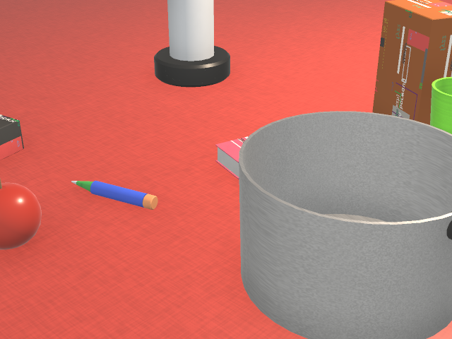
the marker at (119, 193) distance from lens: 67.8 cm
the surface at (237, 143) distance from the marker at (119, 193): 16.4 cm
the surface at (320, 223) distance to camera: 44.6 cm
lens-to-surface at (340, 95) distance: 96.3 cm
farther one between the surface at (237, 143) and the surface at (340, 47): The surface at (340, 47)
